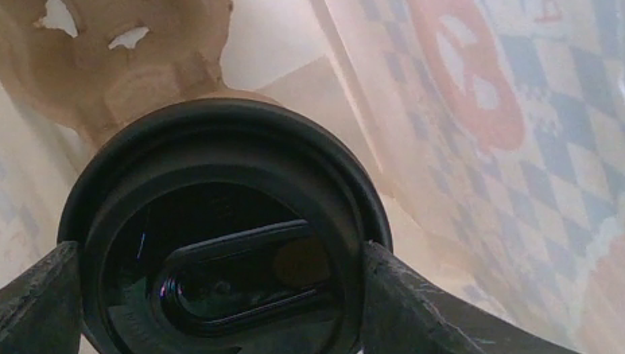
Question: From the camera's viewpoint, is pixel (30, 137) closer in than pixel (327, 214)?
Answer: nope

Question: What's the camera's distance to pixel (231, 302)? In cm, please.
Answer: ~14.4 cm

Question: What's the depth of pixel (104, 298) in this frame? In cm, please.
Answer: ~13.8 cm

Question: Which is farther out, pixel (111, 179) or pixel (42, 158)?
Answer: pixel (42, 158)

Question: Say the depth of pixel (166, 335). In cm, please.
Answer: ~14.4 cm

